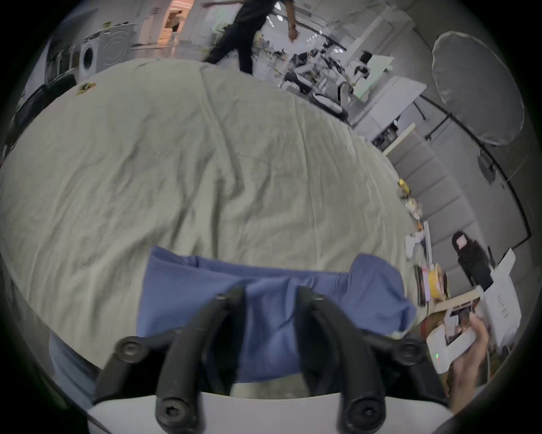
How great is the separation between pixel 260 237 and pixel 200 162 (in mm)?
156

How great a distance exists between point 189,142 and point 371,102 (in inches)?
156.16

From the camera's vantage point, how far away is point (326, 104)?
2148 millimetres

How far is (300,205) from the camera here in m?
0.29

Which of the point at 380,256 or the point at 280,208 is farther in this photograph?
the point at 380,256

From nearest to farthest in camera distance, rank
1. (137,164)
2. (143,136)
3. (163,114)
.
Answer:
1. (137,164)
2. (143,136)
3. (163,114)

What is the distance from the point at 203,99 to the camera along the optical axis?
0.34m

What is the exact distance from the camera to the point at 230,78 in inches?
21.11

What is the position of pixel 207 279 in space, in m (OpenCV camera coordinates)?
(-0.063, 0.062, 0.145)

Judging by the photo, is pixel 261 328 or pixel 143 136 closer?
pixel 261 328

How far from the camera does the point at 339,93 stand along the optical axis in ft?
6.83

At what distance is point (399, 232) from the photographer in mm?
457

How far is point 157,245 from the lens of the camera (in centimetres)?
15.2

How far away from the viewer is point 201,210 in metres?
0.20

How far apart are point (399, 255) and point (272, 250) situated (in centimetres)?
43.9

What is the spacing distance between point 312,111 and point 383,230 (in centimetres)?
64.9

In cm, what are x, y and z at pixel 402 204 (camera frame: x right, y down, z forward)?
(64.2, -6.7, 61.7)

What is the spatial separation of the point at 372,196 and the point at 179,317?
574 mm

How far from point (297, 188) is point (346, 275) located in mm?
185

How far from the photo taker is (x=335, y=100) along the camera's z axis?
228.7 centimetres

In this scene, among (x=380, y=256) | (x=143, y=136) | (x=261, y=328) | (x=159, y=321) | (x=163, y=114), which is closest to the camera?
(x=159, y=321)

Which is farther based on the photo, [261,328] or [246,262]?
[246,262]

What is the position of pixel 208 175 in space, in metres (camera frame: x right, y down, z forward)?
(-0.096, -0.065, 0.230)
